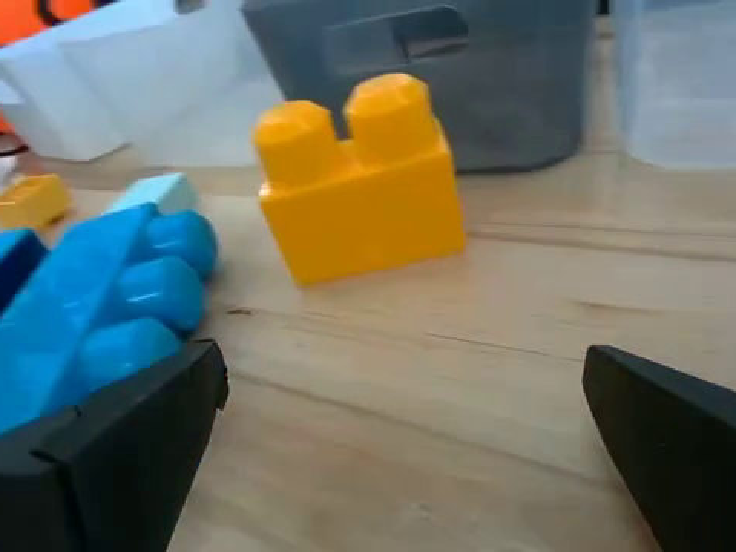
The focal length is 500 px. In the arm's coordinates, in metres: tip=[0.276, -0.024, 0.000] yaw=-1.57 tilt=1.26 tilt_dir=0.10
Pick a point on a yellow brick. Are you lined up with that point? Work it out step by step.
Yellow brick: at (359, 177)
Spot straight below the gripper: (429, 422)
Offset right in the picture ≈ -0.008 m
Offset up in the picture ≈ 0.070 m
Picture right, in the arm's axes = (cos(yaw), sin(yaw)) = (cos(-1.57), sin(-1.57)) = (0.001, -1.000)
Picture up, in the arm's axes = (-sin(yaw), cos(yaw)) = (1.000, 0.001)
Move = offset right · picture right + offset up · picture up = -0.008 · (0.001, -1.000) + 0.070 · (1.000, 0.001) = (0.070, 0.008) m
Target = tip + move = (0.276, -0.024) + (0.070, 0.008) = (0.346, -0.016) m
Distance to move = √(0.070² + 0.008²) = 0.070 m
Lined up (within 0.02 m)? 0.070 ≥ 0.02, so no
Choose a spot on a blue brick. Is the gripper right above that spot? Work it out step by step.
Blue brick: at (60, 328)
Spot straight below the gripper: (429, 422)
Offset right in the picture ≈ -0.100 m
Offset up in the picture ≈ 0.031 m
Picture right, in the arm's axes = (cos(yaw), sin(yaw)) = (cos(-1.57), sin(-1.57)) = (0.001, -1.000)
Picture up, in the arm's axes = (-sin(yaw), cos(yaw)) = (1.000, 0.001)
Move = offset right · picture right + offset up · picture up = -0.100 · (0.001, -1.000) + 0.031 · (1.000, 0.001) = (0.031, 0.100) m
Target = tip + move = (0.276, -0.024) + (0.031, 0.100) = (0.307, 0.076) m
Distance to move = √(0.031² + 0.100²) = 0.105 m
Lined up (within 0.02 m)? 0.105 ≥ 0.02, so no
